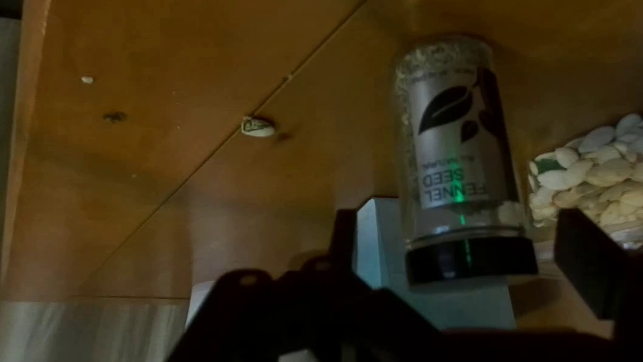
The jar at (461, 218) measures 0.040 metres across.
